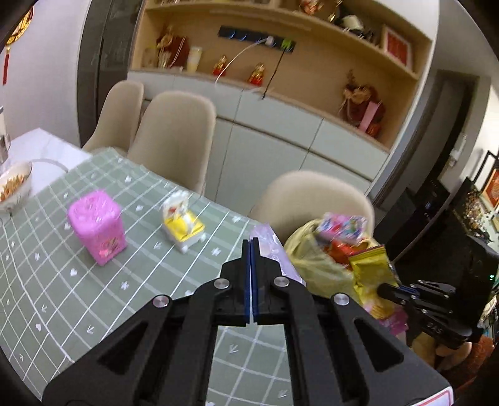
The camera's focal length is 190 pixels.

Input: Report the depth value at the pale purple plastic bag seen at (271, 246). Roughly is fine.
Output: Roughly 150 mm.
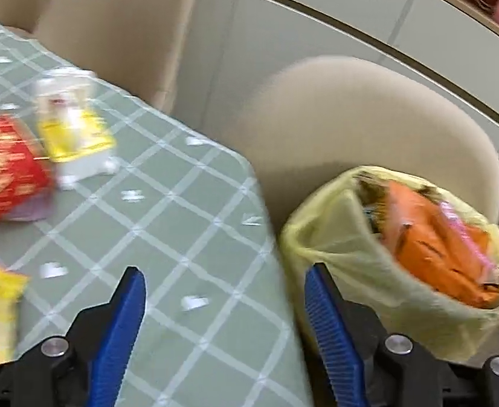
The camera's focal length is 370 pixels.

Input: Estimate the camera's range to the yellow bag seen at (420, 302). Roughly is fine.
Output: Roughly 253 mm.
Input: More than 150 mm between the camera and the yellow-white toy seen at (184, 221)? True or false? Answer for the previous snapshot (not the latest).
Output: True.
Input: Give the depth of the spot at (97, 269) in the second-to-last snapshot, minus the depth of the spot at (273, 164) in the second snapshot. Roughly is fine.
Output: -159 mm.
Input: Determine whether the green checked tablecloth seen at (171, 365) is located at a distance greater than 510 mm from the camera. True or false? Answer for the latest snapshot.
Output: False.
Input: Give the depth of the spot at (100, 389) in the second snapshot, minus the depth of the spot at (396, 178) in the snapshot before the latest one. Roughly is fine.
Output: -2062 mm.
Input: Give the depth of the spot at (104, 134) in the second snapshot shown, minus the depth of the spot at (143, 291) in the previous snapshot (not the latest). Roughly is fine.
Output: 70 mm.
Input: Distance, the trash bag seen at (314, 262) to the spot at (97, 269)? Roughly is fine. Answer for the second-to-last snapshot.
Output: Roughly 393 mm.
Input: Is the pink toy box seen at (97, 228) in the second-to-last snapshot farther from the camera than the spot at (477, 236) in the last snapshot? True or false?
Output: False.
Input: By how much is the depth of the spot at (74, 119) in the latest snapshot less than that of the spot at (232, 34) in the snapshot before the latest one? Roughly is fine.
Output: 601 mm.
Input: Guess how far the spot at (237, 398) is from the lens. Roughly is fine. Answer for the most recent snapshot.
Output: Roughly 225 mm.
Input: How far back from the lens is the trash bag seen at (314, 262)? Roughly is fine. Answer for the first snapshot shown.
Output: Roughly 335 mm.
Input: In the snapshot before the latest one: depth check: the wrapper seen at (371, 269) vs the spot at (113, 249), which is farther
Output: The spot at (113, 249).
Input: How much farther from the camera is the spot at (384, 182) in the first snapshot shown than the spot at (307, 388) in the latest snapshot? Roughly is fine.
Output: 2058 mm.
